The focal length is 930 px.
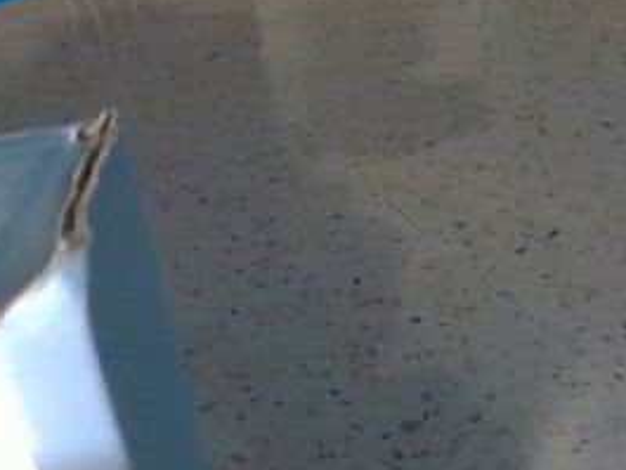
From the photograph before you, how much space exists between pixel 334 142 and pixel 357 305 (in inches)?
3.88

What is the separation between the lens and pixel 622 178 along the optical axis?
0.973 feet

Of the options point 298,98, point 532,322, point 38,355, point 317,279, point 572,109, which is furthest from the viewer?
point 298,98

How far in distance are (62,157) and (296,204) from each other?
0.789 ft

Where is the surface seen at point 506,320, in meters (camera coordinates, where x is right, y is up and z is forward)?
(0.049, -0.022, 0.249)

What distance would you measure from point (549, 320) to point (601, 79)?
0.140 m

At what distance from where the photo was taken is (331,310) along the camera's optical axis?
0.263m

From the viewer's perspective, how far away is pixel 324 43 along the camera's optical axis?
426 millimetres

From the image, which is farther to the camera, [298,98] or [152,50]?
[152,50]

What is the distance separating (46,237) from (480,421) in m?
0.174

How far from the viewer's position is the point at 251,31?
1.499ft

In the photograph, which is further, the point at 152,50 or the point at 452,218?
the point at 152,50

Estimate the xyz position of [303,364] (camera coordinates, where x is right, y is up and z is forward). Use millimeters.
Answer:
(-3, -34, 245)

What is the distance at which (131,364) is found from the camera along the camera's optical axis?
0.226 feet

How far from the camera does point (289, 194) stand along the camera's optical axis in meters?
0.319

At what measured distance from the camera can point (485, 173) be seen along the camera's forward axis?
0.311m

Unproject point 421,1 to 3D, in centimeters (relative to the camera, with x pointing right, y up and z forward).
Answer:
(5.0, 11.0, 44.9)

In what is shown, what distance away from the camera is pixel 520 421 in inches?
8.60

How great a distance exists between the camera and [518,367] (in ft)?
0.767

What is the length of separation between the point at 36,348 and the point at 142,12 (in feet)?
1.571

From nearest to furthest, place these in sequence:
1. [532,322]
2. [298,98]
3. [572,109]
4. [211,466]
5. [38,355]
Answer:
[38,355]
[211,466]
[532,322]
[572,109]
[298,98]

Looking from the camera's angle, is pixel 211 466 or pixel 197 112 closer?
pixel 211 466

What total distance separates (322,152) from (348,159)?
0.041 ft
